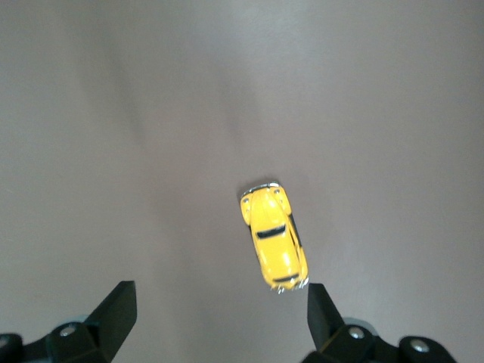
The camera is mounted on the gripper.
How far in front of the end effector tip, along its axis, is the yellow beetle car at <265, 203>? Round it. 4 in
Is the yellow beetle car at <265, 203> right of the gripper or left of it? right
